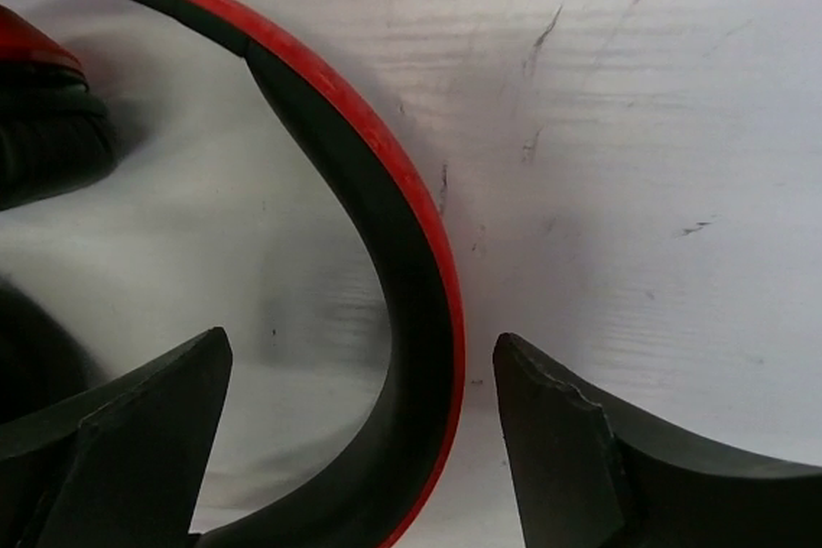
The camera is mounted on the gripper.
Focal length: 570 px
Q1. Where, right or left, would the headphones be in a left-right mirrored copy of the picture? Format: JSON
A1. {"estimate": "right"}

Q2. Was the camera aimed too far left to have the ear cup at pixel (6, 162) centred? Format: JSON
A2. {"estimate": "no"}

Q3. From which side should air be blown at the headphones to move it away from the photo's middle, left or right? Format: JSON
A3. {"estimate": "right"}

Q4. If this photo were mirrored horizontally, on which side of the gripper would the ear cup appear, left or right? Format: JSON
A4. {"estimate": "right"}

